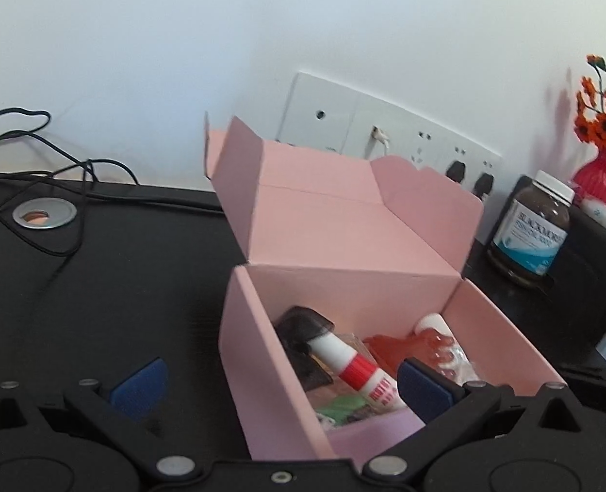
**I'd like the distance from the camera to the point at (x=62, y=246).
A: 22.8 cm B: 35.8 cm**
A

**Depth reading at the point at (x=436, y=335)?
A: 3.8 cm B: 22.9 cm C: 12.6 cm D: 6.9 cm**
B

**How far is the point at (x=413, y=30) from where the picture was taken?
A: 27.5 cm B: 41.0 cm**
B

